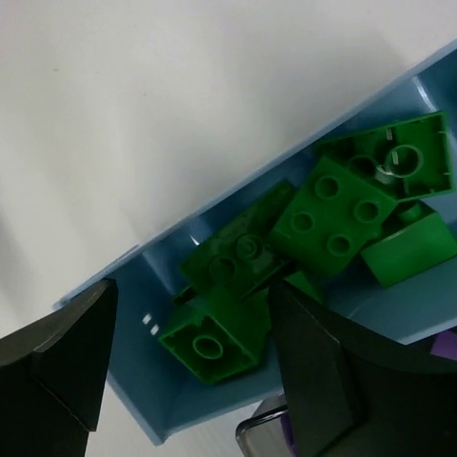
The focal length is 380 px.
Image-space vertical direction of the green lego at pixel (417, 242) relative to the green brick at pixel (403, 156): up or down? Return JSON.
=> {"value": "down"}
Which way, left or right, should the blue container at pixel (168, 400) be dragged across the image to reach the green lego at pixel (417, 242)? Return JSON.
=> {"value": "right"}
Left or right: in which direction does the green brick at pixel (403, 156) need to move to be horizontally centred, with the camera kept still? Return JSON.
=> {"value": "left"}
